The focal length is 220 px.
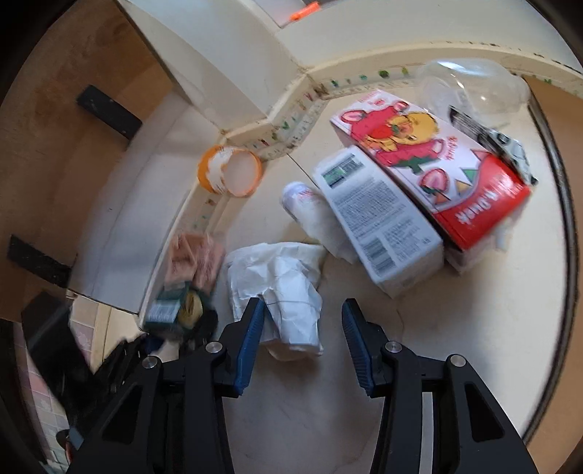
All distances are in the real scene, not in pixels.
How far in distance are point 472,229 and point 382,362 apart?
6.0cm

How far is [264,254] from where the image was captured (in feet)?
0.421

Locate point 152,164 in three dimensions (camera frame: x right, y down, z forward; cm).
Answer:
(-16.0, -8.9, 19.9)

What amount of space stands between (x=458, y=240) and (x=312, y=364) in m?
0.100

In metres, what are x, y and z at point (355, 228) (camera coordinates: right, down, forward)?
(0.025, -0.008, 0.097)

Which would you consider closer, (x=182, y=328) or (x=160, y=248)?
(x=182, y=328)

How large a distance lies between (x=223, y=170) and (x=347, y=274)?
5.73 inches

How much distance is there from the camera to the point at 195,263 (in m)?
0.170

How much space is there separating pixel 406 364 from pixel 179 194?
0.256m

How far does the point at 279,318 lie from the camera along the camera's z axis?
0.103m

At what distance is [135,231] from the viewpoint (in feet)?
0.644

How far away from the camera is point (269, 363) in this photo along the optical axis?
132 millimetres

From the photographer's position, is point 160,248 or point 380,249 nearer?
point 380,249

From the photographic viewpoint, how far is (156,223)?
21.2 centimetres

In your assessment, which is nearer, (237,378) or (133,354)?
(237,378)

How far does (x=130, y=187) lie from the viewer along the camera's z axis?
0.610 ft

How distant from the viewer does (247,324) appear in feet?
0.289
